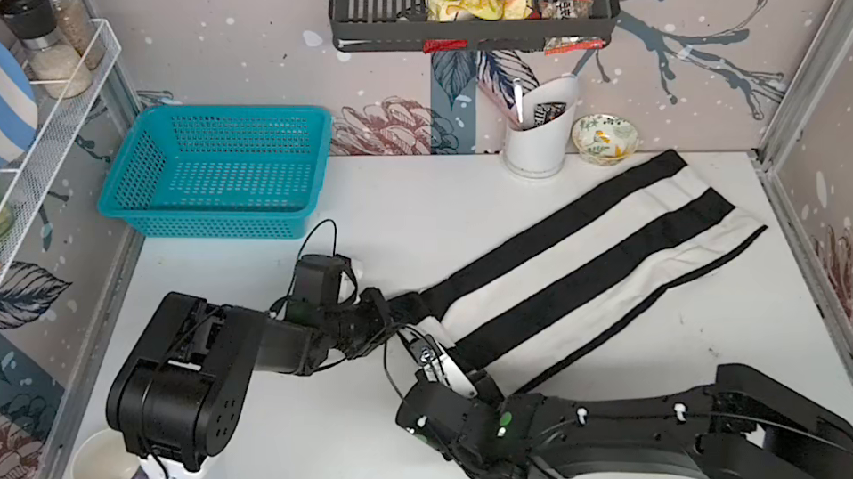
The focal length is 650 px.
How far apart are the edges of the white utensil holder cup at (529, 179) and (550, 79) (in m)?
0.184
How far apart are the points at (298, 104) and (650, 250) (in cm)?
66.9
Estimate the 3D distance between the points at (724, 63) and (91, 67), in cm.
104.1
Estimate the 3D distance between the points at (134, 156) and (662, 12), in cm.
94.0
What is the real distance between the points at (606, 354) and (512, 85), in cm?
50.5
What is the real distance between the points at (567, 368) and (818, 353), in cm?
39.4
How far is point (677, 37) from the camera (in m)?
1.126
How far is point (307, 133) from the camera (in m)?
1.204
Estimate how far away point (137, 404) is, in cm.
51.9
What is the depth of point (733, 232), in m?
1.084
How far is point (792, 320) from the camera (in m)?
1.019
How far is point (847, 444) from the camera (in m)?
0.491
